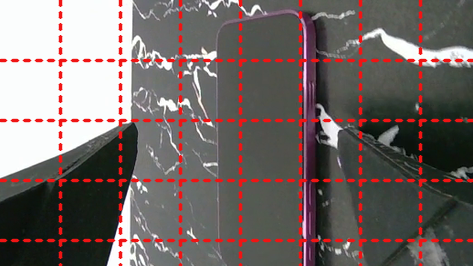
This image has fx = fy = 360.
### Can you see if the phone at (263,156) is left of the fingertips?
no

